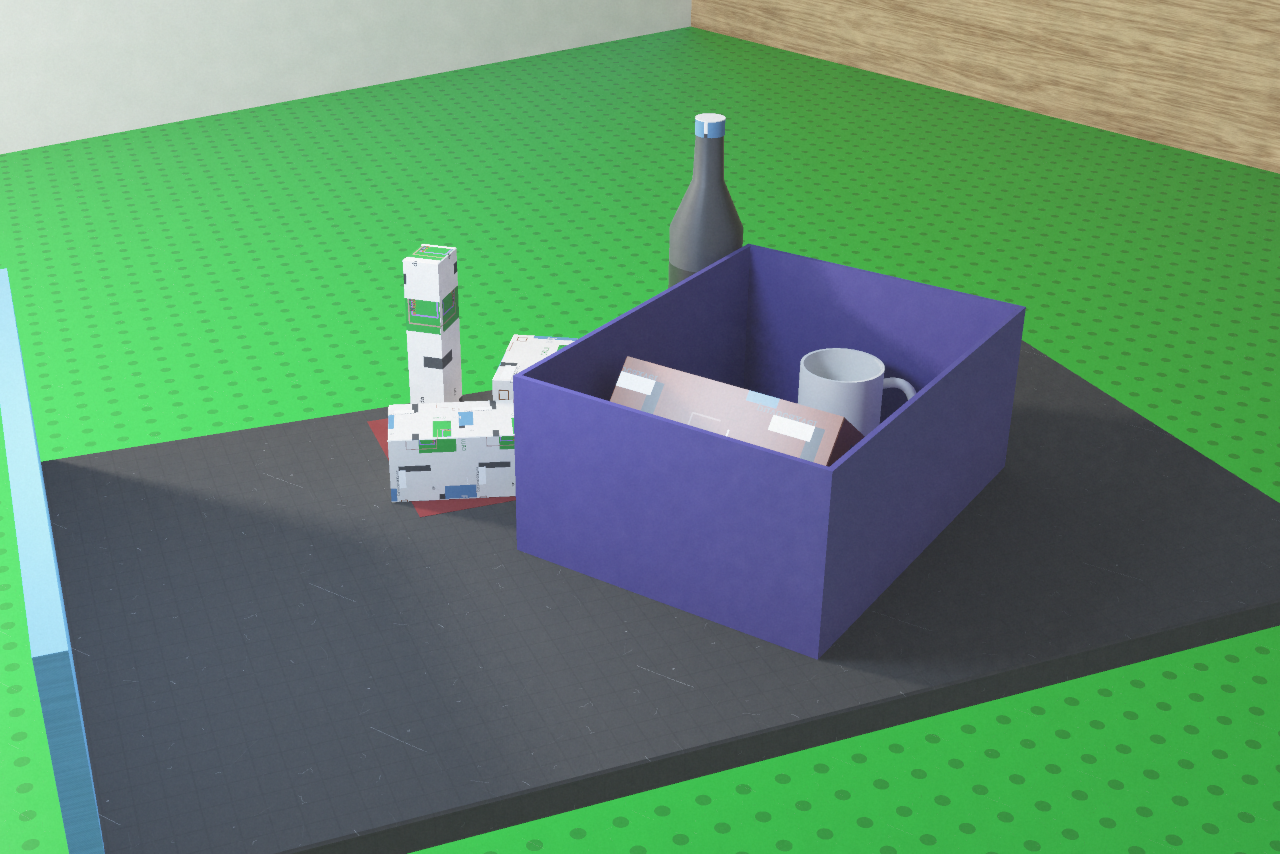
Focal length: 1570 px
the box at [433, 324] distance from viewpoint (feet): 5
